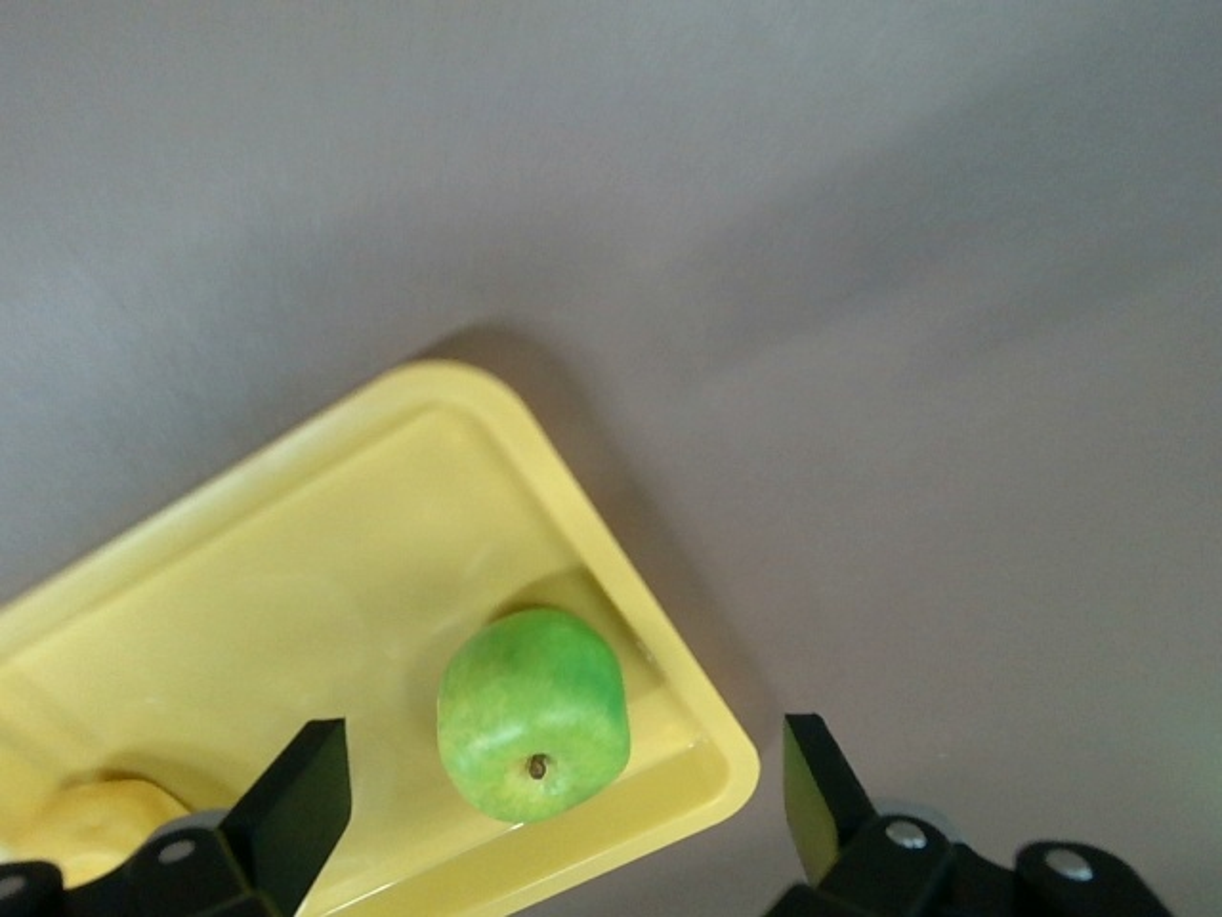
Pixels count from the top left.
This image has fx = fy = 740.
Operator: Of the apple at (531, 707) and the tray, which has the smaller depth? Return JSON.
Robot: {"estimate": "apple"}
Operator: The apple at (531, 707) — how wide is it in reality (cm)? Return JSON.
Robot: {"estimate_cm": 7.6}
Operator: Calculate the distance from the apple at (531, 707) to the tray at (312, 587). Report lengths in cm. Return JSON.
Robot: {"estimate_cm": 11.6}
